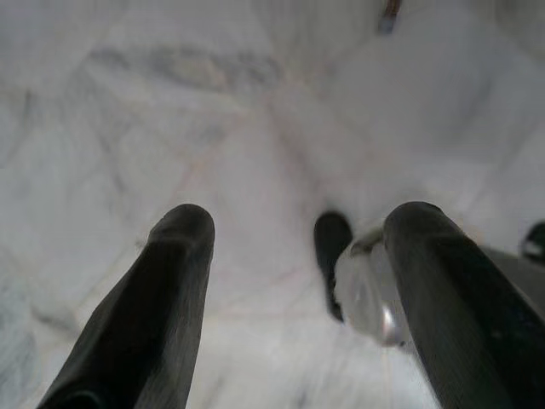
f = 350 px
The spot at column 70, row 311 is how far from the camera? around 64.8 cm
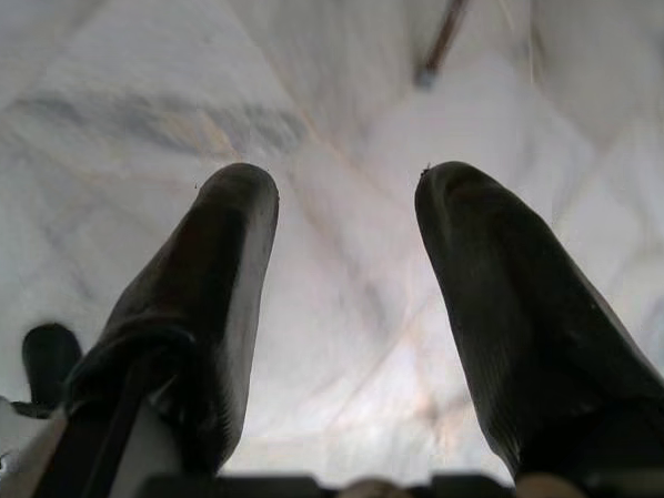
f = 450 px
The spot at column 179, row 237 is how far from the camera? around 7.4 cm
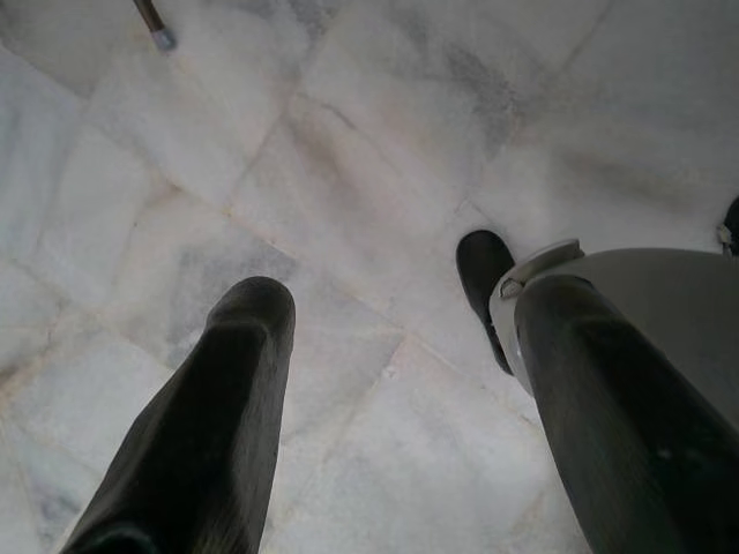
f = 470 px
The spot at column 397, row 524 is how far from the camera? around 63.7 cm
